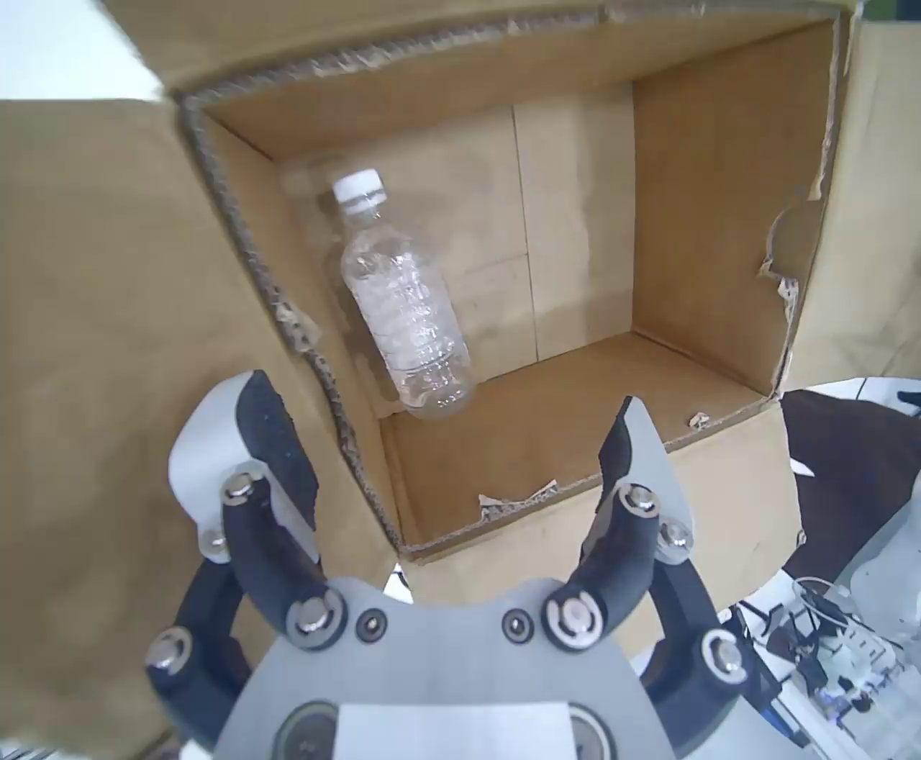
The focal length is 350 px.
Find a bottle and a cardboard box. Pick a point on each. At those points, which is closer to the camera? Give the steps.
Bottle: pixel (398, 288), depth ≈ 23.7 cm
Cardboard box: pixel (615, 183), depth ≈ 29.7 cm
Comparison: 23.7 < 29.7
Closer to the camera: bottle
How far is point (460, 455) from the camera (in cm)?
26.0
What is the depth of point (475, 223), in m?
0.283
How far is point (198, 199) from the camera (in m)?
0.102
